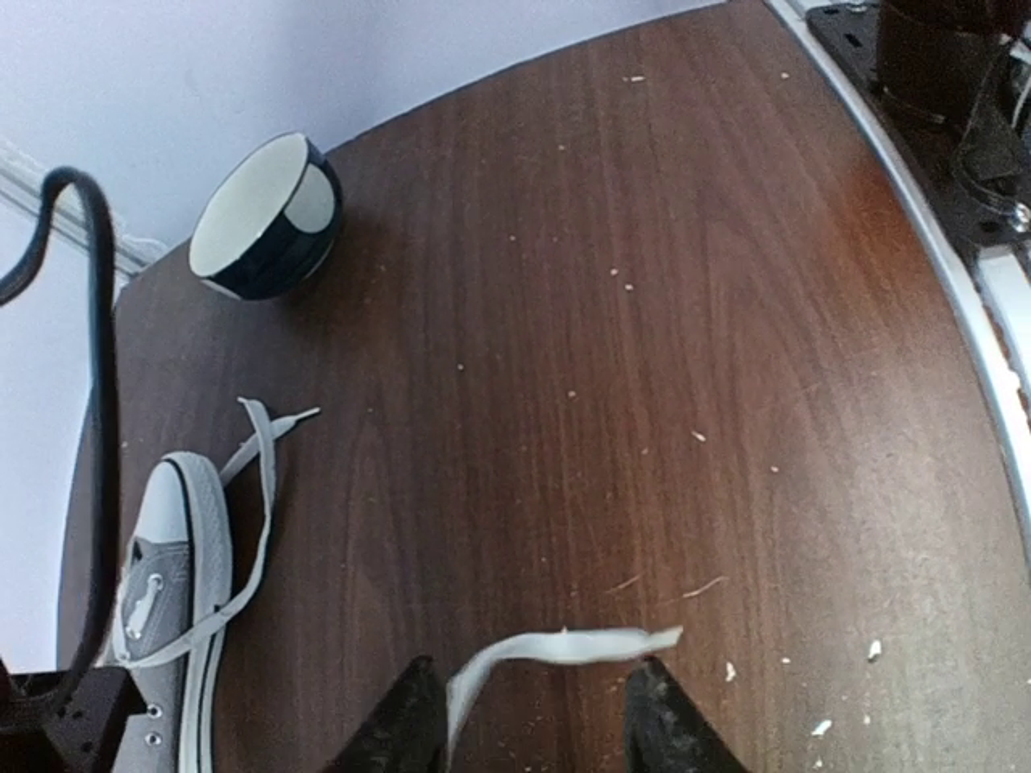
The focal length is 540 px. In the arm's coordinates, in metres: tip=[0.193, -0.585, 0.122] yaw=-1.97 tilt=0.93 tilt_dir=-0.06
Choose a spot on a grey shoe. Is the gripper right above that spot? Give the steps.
Grey shoe: at (173, 604)
Going straight down, the gripper lands at: (653, 657)
Gap right in the image: about -0.241 m
Gap up in the image: about 0.007 m
Image right, in the arm's axes = (cos(yaw), sin(yaw)) = (cos(-1.97), sin(-1.97)) = (-0.389, -0.921)
Image up, in the arm's axes = (-sin(yaw), cos(yaw)) = (0.921, -0.389)
Move = gap right * image right + gap up * image up = -0.241 * (-0.389, -0.921) + 0.007 * (0.921, -0.389) = (0.100, 0.219) m
New position = tip + move = (0.193, -0.585) + (0.100, 0.219) = (0.293, -0.366) m
Distance to move = sqrt(0.100^2 + 0.219^2) = 0.241 m
Lined up (within 0.02 m)? 0.241 >= 0.02, so no
